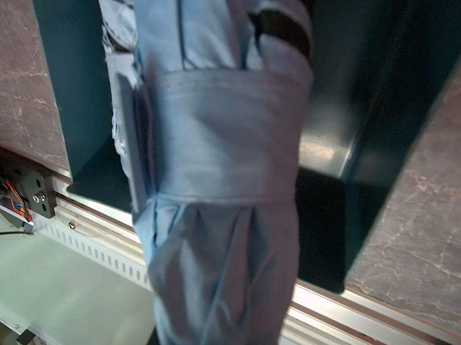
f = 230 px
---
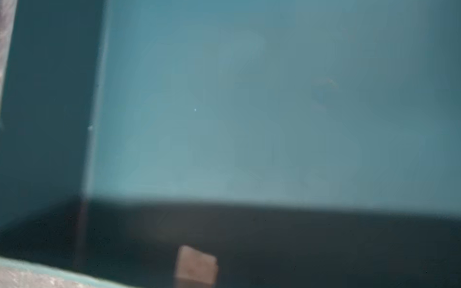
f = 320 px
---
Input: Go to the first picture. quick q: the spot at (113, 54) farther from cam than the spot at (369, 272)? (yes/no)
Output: no
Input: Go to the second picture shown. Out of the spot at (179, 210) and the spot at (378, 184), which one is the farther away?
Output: The spot at (179, 210) is further.
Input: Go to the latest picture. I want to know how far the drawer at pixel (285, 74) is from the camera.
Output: 14.9 cm.
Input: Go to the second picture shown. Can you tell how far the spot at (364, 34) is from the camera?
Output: Approximately 14.2 cm.
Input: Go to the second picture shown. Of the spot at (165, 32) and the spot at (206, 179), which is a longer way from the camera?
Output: The spot at (165, 32) is further away.
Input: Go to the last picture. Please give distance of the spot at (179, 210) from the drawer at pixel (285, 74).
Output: About 7.4 cm.
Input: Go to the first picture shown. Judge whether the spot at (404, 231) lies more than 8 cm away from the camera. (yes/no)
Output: yes
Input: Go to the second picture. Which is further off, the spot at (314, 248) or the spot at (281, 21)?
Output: The spot at (281, 21), it's more distant.
